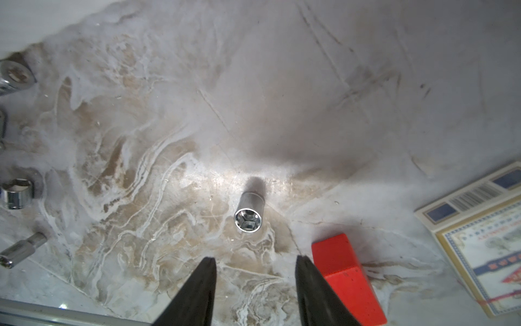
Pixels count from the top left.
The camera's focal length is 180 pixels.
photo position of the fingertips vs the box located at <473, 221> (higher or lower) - lower
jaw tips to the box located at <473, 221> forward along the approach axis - 19mm
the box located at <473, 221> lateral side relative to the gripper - right
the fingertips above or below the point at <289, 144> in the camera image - below
